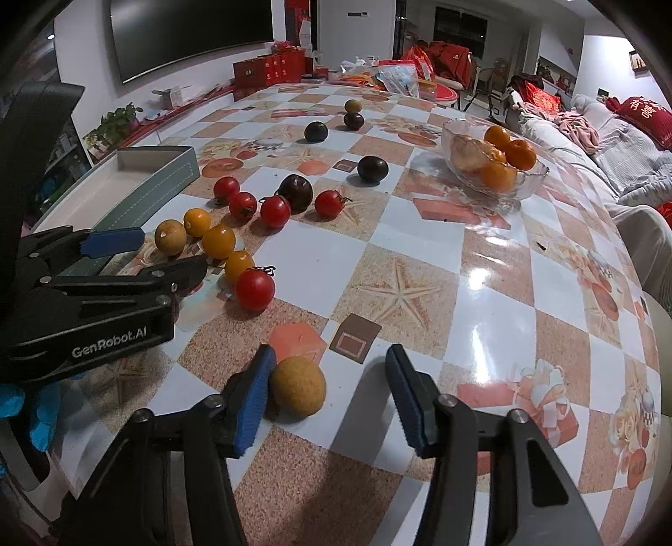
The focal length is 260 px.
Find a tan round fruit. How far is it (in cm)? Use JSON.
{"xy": [297, 380], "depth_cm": 10.0}
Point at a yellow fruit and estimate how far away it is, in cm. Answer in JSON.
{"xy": [197, 219], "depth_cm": 16.2}
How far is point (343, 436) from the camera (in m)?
0.10
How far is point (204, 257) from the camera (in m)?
0.16
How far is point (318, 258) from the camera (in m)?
0.16
